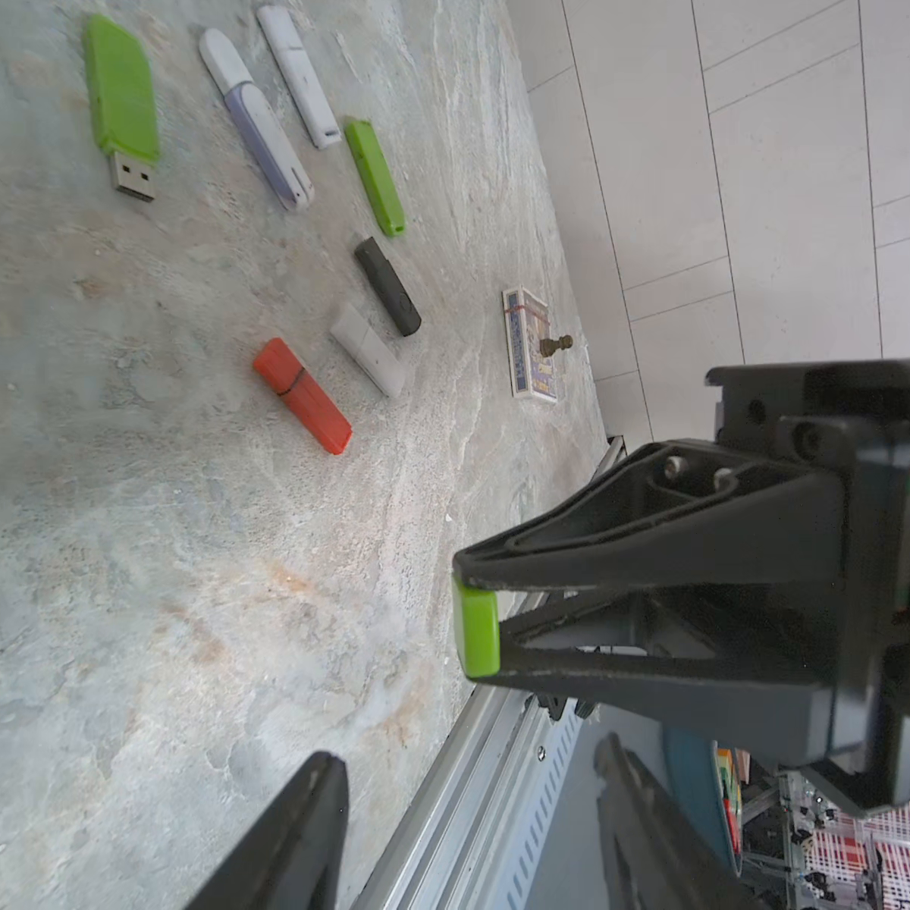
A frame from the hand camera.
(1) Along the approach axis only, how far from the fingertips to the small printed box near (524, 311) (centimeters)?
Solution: Around 36.6 cm forward.
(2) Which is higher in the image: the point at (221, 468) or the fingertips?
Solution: In the image, the point at (221, 468) appears higher than the fingertips.
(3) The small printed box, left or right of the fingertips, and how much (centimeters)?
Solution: Should be 3.9 cm to the right.
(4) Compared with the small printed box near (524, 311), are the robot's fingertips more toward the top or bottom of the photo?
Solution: The robot's fingertips are closer to the bottom edge than the small printed box near (524, 311).
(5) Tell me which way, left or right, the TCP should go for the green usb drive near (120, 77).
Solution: Easy: left.
